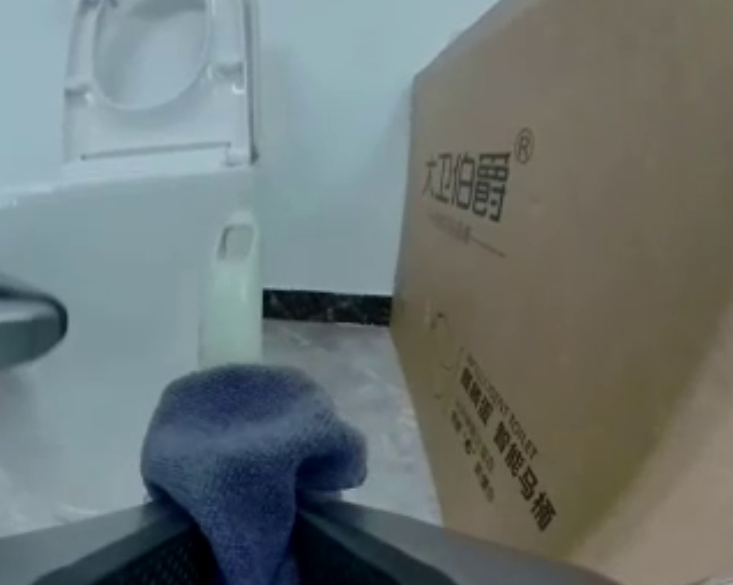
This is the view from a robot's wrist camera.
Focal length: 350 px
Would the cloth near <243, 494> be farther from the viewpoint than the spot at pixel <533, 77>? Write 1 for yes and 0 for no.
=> 0
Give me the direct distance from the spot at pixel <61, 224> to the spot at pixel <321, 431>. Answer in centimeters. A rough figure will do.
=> 22 centimeters.
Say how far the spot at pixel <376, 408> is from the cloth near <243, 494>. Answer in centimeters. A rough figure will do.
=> 63 centimeters.
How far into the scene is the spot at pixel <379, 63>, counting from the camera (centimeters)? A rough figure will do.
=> 79 centimeters.
